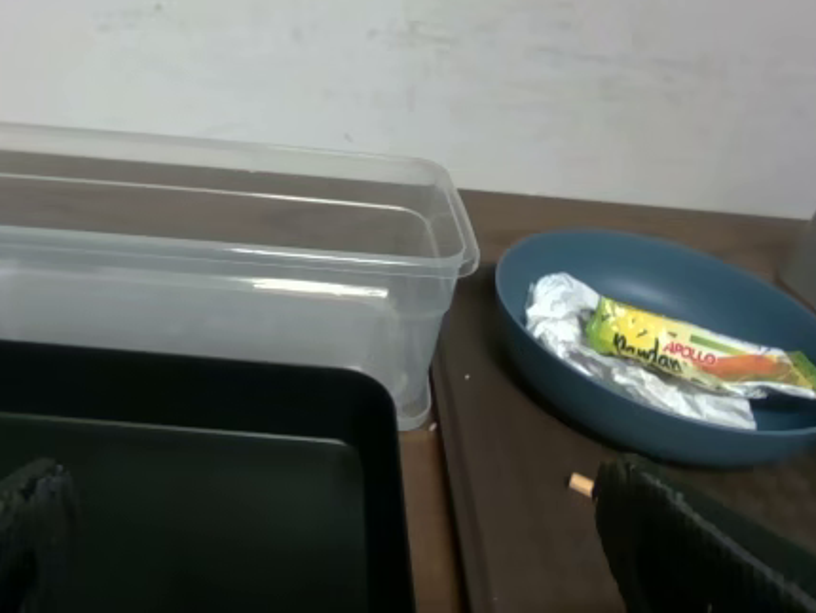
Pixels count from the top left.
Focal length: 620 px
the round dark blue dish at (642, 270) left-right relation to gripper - right
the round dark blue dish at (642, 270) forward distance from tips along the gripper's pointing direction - 33 centimetres
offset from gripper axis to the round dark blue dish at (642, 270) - right by 22 centimetres, then down by 12 centimetres
